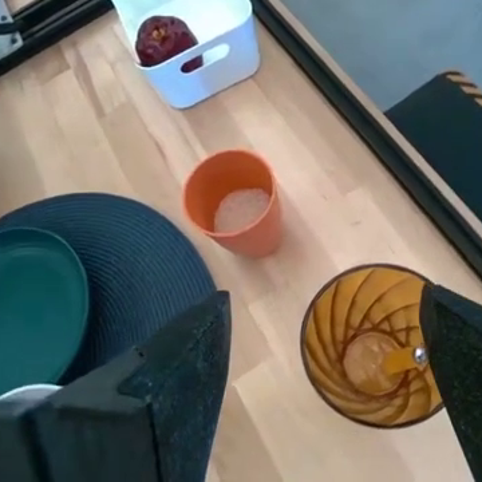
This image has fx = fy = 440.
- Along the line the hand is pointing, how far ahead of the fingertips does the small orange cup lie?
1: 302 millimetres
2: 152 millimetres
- 1
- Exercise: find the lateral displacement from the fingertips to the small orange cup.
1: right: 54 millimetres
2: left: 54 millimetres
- 2
